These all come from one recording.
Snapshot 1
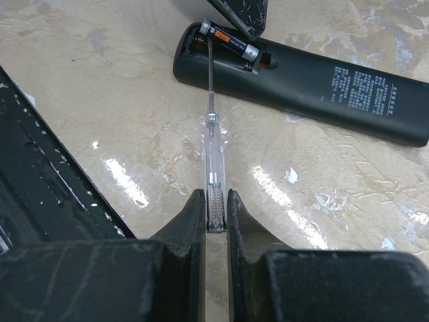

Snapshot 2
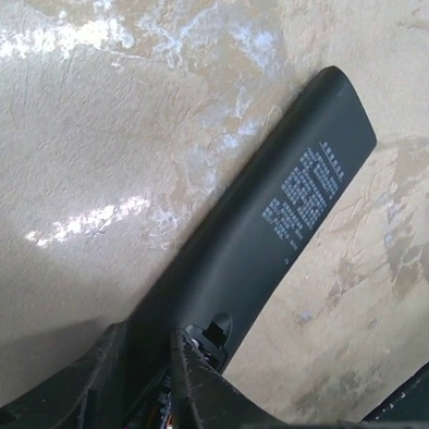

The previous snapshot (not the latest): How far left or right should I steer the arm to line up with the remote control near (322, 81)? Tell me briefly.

2.8 inches to the right, roughly.

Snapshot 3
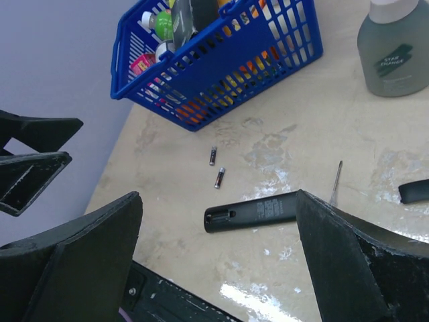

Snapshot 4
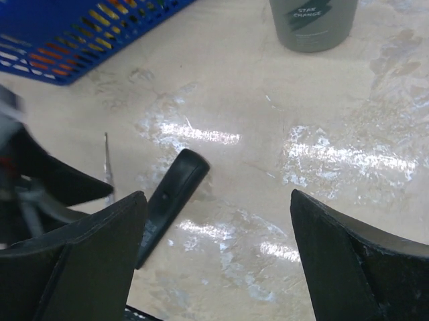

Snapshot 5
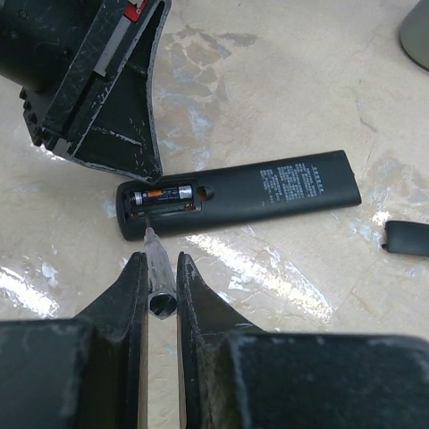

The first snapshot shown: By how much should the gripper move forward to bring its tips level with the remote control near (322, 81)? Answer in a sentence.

The remote control near (322, 81) is 3.0 inches ahead.

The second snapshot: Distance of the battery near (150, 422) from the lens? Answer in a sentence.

The camera is 5.9 inches from the battery near (150, 422).

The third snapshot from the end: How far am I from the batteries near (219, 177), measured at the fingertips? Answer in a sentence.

It's 14.7 inches.

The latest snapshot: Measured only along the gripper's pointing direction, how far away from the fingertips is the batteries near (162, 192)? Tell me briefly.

4.0 inches more.

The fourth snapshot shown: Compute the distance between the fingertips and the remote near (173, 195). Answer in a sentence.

The remote near (173, 195) is 8.3 inches away.

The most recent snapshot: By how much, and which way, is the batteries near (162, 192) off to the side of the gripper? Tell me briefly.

About 0.1 inches to the left.

